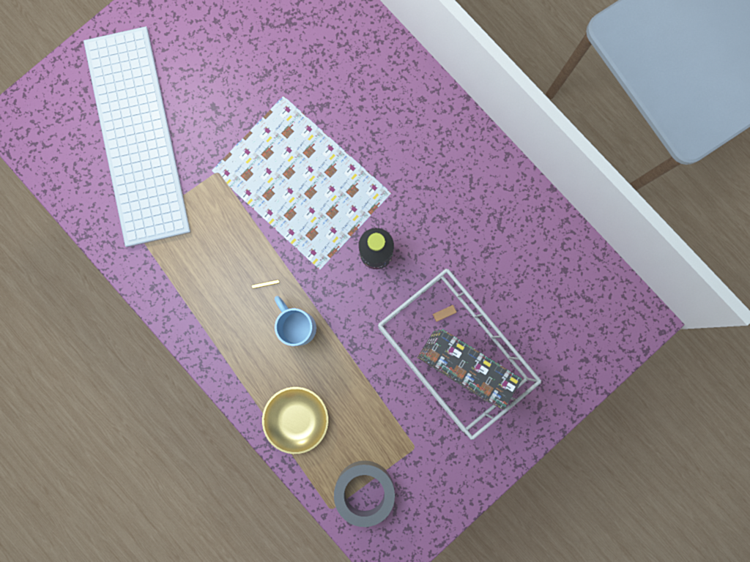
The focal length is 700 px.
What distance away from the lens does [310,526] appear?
2062 millimetres

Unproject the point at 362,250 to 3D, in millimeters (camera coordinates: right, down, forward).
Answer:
(-22, -55, 1273)

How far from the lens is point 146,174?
1387mm

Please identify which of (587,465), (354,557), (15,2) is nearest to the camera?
(354,557)

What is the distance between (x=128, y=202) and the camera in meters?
1.385

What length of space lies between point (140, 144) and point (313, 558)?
130.5 cm

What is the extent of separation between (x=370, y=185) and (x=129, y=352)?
1.098 metres

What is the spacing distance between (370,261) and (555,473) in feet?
3.739

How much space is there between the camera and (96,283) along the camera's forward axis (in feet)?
6.989

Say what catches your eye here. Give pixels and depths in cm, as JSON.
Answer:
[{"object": "bottle", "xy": [376, 248], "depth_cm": 123.5}, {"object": "mug", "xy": [294, 325], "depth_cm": 137.2}]

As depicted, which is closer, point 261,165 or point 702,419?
point 261,165

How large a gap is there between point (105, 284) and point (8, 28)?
0.879 meters

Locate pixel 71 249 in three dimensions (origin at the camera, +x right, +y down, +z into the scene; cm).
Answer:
(-92.9, -9.5, 214.0)

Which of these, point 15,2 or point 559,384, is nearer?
point 559,384

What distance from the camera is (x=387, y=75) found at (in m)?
1.424

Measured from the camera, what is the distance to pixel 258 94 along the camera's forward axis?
142.1 cm

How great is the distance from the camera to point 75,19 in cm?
220.8

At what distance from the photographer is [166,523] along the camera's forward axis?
2064 millimetres
